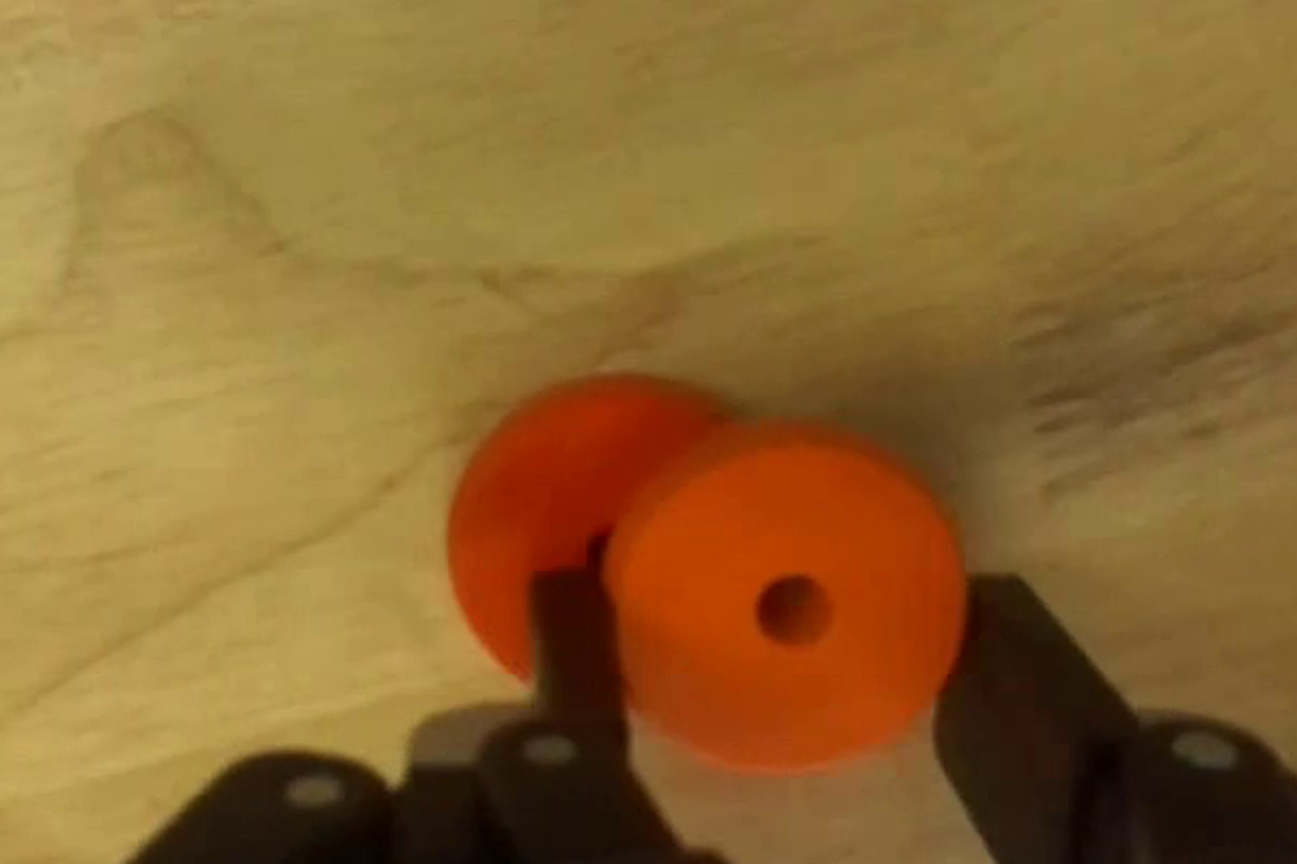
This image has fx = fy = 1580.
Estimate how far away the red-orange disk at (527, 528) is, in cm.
17.0
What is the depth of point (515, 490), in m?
0.17
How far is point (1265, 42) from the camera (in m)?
0.16
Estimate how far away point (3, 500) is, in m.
0.18
